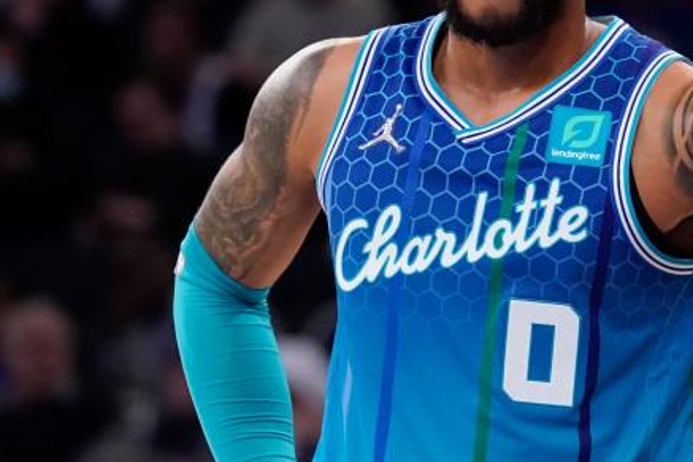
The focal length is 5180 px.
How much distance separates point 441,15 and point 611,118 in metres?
0.65

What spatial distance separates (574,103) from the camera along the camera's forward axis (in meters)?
8.37

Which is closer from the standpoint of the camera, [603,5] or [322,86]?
[322,86]

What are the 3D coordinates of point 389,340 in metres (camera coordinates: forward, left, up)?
(8.35, -0.07, -0.18)

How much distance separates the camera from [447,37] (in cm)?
882

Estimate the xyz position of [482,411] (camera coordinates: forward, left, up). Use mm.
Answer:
(8197, -216, -286)

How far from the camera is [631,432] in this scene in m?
8.21

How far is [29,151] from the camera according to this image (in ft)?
80.5

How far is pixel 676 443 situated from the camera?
836 cm

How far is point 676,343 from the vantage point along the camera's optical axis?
8.30 metres

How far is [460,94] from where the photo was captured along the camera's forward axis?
858 centimetres

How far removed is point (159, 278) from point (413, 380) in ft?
45.8

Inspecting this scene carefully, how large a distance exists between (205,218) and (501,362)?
1266 millimetres

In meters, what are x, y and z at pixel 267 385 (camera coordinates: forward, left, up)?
(9.32, 0.14, -0.28)

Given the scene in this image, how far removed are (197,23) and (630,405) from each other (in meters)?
19.1

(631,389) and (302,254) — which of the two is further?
(302,254)

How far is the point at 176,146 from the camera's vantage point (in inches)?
939

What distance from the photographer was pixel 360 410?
843 cm

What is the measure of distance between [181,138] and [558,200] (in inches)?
634

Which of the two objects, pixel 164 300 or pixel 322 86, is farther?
pixel 164 300

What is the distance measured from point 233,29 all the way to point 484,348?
18787mm
